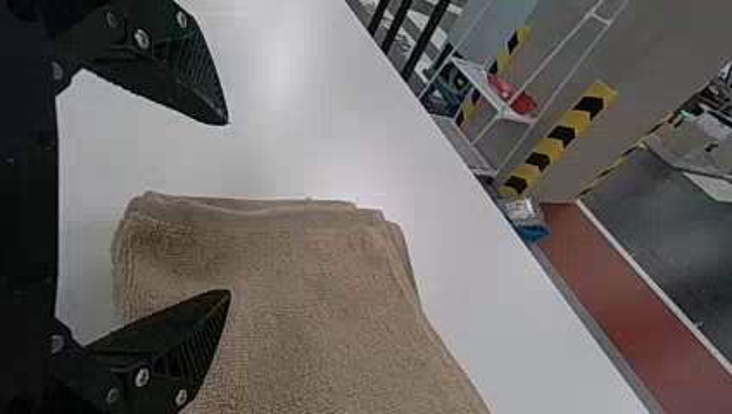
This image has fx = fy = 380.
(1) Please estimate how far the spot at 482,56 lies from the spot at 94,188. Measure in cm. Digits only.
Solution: 257.9
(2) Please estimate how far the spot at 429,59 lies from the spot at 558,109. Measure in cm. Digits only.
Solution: 147.9
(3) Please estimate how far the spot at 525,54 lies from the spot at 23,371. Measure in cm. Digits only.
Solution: 252.1
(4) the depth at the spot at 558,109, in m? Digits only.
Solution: 2.018
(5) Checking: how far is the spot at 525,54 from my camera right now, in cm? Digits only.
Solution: 220.8
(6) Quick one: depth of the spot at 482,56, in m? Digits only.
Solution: 2.458
